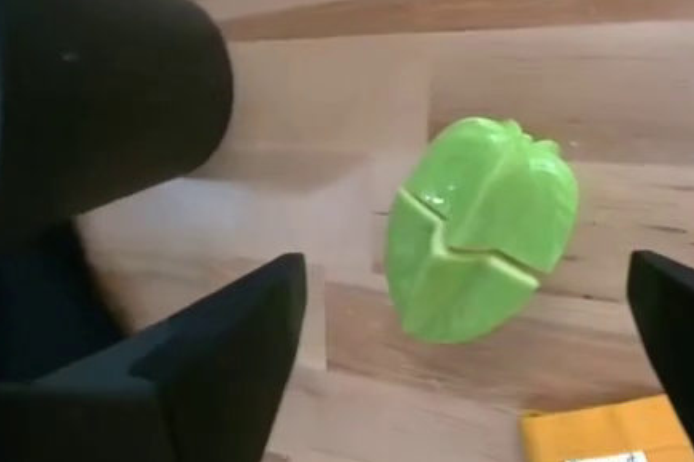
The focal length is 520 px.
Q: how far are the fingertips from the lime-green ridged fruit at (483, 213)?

The fingertips are 38 mm from the lime-green ridged fruit at (483, 213).

